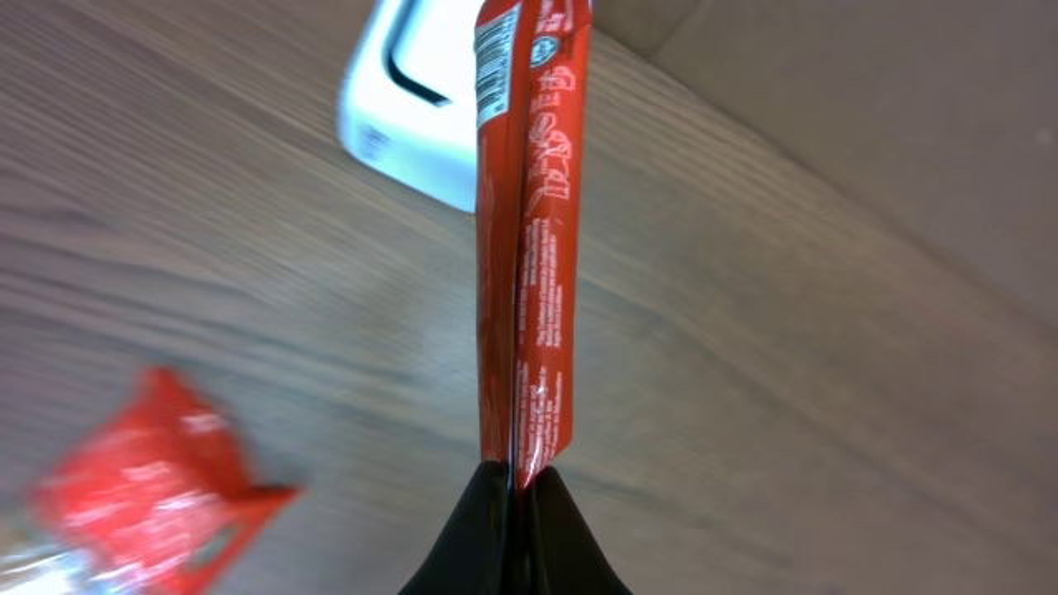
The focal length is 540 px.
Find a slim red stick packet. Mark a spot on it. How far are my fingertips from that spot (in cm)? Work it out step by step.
Where the fingertips would meet: pixel (523, 492), depth ≈ 9.5 cm
Slim red stick packet: pixel (531, 47), depth ≈ 9.4 cm
Ahead = object depth - fingertip depth = 9.4 - 9.5 = -0.1 cm
Right of the fingertips ≈ 0.1 cm
Down from the fingertips ≈ -7.8 cm
Distance = √(ahead² + right² + down²) = √((-0.1)² + 0.1² + (-7.8)²) = 7.8 cm
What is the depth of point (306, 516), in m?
0.279
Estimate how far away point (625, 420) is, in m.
0.326
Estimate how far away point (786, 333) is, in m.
0.360
